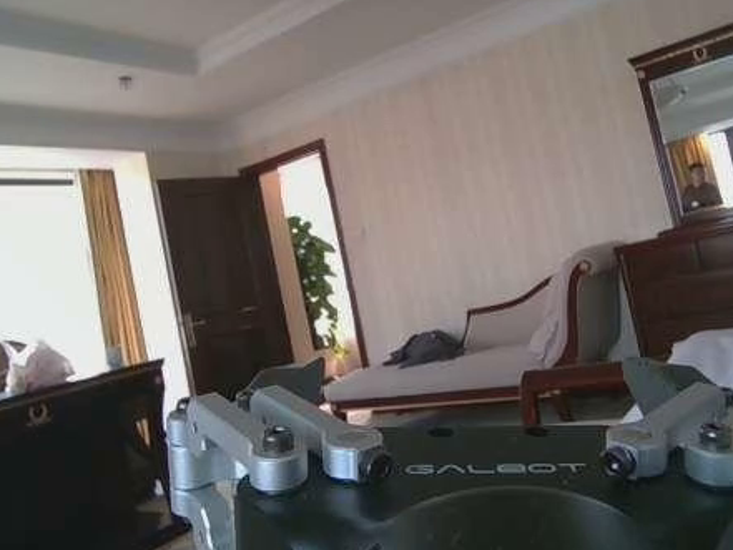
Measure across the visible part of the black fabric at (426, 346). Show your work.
True span ≈ 46.6 cm
Endpoints: (391, 353), (460, 341)
Span in pixels = √((460 - 391)² + (353 - 341)²) = 70 px
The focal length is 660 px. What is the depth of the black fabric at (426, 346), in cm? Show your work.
Depth = focal length × true span / span in pixels = 660 × 46.6 / 70 = 439.4 cm
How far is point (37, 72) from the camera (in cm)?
356.8
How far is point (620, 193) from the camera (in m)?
3.795
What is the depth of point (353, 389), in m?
3.972
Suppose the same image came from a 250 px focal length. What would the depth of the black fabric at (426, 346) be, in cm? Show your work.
Depth = focal length × true span / span in pixels = 250 × 46.6 / 70 = 166.4 cm
